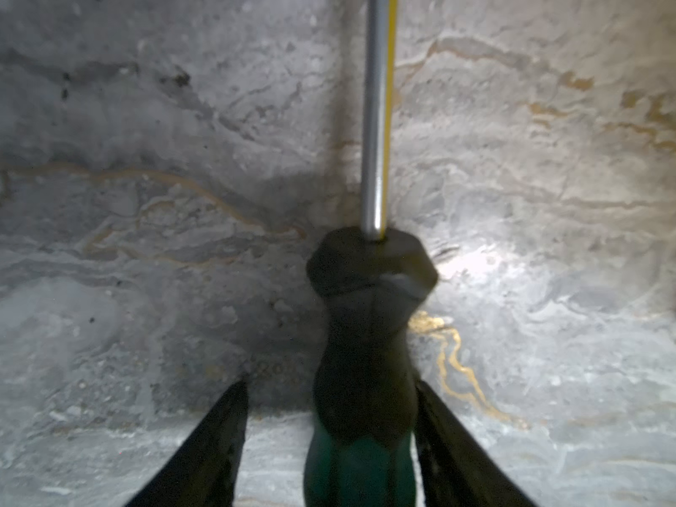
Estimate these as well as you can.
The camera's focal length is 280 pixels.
So how far away from us is the table at (107,219) in this picture? Answer in a sentence. (Use 'absent' if it's out of view.)
The depth at the table at (107,219) is 76mm.

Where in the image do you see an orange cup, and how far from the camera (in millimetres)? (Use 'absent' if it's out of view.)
absent

